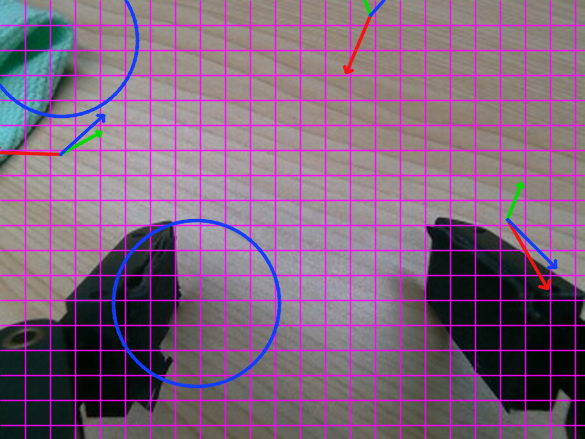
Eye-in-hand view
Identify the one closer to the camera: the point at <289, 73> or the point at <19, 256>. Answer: The point at <19, 256>.
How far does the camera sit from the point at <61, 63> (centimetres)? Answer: Roughly 14 cm.
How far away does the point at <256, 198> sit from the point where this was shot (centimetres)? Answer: Roughly 12 cm.
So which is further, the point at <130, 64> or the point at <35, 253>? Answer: The point at <130, 64>.
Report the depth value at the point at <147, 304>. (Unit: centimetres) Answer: Roughly 6 cm.
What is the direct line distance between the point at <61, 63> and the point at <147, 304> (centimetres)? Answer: Roughly 12 cm.
